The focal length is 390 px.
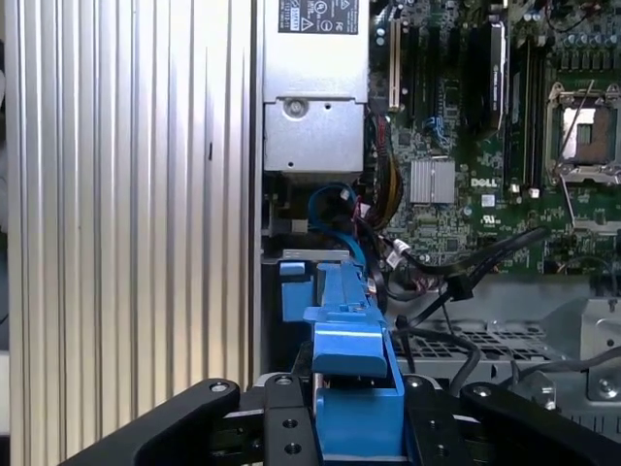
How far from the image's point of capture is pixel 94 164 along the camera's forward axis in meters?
0.410

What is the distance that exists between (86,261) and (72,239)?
0.029 meters

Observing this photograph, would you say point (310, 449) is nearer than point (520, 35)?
Yes

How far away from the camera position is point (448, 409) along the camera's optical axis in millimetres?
101

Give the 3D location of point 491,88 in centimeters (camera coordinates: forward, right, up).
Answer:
(30.9, 14.7, 12.1)

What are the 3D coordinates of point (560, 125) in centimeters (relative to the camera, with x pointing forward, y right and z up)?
(37.9, 24.9, 11.1)

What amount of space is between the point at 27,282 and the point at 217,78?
0.302 m

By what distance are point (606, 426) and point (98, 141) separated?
0.548 meters

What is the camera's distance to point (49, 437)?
1.371ft

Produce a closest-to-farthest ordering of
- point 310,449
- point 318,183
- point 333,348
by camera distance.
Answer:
point 310,449 < point 333,348 < point 318,183

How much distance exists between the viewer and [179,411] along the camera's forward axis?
97 millimetres

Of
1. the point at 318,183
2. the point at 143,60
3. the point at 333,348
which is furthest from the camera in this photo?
the point at 143,60

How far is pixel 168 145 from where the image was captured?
40.9 cm

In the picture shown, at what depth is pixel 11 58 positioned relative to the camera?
404 millimetres

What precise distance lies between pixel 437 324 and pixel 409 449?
0.331m

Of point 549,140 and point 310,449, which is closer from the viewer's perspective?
point 310,449

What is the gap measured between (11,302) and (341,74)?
422 mm

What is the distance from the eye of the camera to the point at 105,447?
83mm

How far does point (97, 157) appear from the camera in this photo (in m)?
0.410

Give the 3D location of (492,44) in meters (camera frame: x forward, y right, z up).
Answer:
(0.308, 0.147, 0.157)

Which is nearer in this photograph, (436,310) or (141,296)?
(436,310)

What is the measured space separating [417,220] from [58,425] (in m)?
0.447

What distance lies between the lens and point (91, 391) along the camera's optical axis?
1.364 feet
